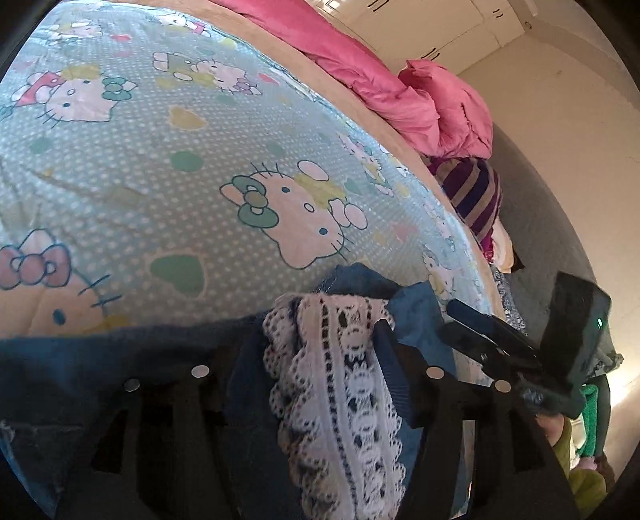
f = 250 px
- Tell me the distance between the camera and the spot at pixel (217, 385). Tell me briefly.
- Around 0.067 meters.
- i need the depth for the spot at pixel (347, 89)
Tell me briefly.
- Around 0.576 meters.
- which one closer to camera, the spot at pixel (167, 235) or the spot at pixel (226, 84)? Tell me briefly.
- The spot at pixel (167, 235) is nearer.
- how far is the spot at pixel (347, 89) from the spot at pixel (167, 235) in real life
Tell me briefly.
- ~0.697 meters
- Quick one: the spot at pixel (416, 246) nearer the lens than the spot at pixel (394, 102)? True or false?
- True
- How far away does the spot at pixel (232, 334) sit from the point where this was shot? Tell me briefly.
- I'd say 0.106 meters.
